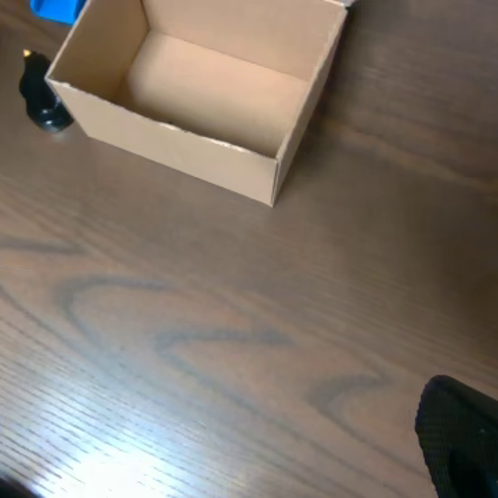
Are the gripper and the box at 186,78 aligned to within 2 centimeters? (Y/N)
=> N
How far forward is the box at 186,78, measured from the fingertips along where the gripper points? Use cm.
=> 39.7 centimeters more.
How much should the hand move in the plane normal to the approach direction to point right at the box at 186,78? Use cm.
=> Move the gripper 1.9 centimeters left and 4.0 centimeters up.
